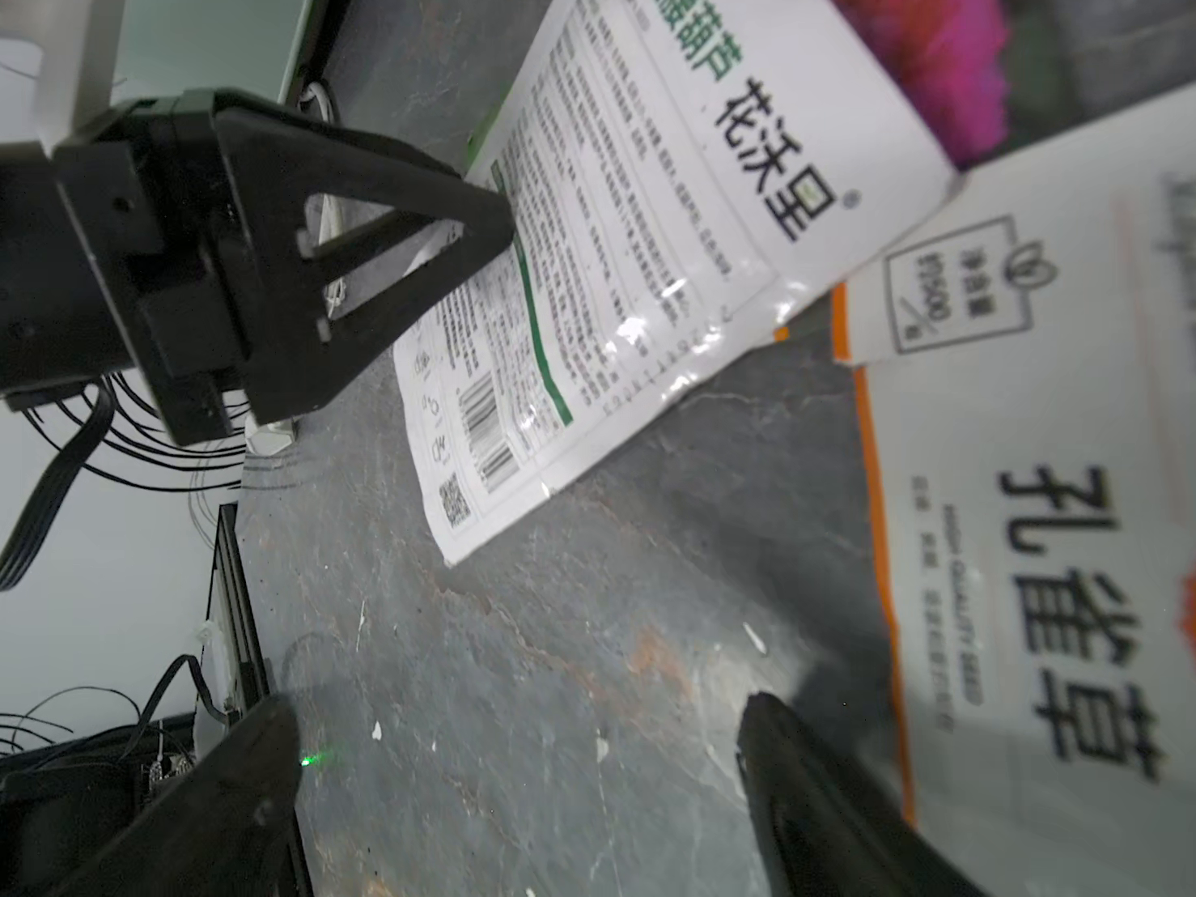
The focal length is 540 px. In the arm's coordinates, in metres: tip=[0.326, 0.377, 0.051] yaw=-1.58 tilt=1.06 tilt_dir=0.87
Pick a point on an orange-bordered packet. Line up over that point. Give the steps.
Orange-bordered packet: at (1072, 512)
Spot straight below the gripper: (664, 678)
Gap right in the picture: about 0.065 m
Gap up in the picture: about 0.036 m
Picture right, in the arm's axes = (cos(yaw), sin(yaw)) = (cos(-1.58), sin(-1.58)) = (-0.009, -1.000)
Picture up, in the arm's axes = (-sin(yaw), cos(yaw)) = (1.000, -0.009)
Move = gap right * picture right + gap up * picture up = 0.065 * (-0.009, -1.000) + 0.036 * (1.000, -0.009) = (0.035, -0.065) m
Target = tip + move = (0.326, 0.377) + (0.035, -0.065) = (0.361, 0.312) m
Length of the move = sqrt(0.035^2 + (-0.065)^2) = 0.074 m
Already lined up (within 0.02 m)? 0.074 >= 0.02, so no
